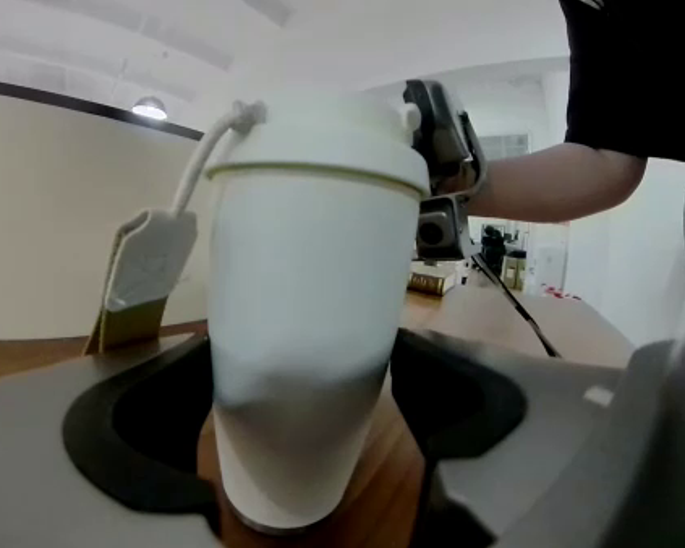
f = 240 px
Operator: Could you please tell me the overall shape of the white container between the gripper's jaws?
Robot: A cylinder tapering towards the bottom
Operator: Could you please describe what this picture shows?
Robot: A white lidded cup with a looped strap and tag sits between the black jaws of a gripper over a wooden surface, with a person's arm and a bright room behind it.
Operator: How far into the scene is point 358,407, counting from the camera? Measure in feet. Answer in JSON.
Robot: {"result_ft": 0.3}
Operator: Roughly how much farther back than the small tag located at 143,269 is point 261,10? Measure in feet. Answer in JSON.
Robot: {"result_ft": 6.3}
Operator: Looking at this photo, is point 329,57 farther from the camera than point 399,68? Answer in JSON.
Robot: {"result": true}
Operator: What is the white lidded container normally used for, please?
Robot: Holding drinks
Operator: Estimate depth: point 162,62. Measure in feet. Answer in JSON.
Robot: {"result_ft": 7.9}
